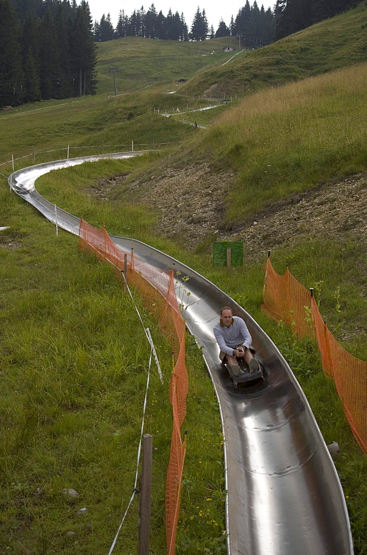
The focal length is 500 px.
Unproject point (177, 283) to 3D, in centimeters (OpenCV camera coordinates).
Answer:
(-15, 16, 1366)

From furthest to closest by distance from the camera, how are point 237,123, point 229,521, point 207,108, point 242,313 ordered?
point 207,108, point 237,123, point 242,313, point 229,521

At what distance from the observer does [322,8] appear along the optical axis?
7338cm

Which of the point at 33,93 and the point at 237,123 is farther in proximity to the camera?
the point at 33,93

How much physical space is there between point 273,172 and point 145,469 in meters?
15.3

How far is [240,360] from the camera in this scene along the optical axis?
29.3 feet

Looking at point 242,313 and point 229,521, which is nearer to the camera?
point 229,521

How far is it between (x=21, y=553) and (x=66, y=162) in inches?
1196

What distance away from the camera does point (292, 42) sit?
2243 inches

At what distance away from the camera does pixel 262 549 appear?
17.0 feet

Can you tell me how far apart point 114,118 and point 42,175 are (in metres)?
22.1

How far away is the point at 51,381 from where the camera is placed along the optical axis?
8195mm

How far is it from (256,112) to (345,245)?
15495 millimetres

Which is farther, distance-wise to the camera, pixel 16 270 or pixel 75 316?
pixel 16 270

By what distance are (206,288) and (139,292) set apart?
1756 millimetres

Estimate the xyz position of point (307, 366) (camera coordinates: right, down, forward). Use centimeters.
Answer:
(213, 152, 851)

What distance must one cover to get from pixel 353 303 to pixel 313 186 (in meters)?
6.88

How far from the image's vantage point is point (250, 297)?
39.3 feet

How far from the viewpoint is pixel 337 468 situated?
6.15m

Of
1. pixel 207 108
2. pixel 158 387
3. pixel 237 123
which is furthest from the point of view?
pixel 207 108

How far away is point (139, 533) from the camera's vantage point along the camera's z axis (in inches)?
177

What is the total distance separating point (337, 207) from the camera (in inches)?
559

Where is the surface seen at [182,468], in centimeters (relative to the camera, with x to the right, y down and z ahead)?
(-1, 209, 542)
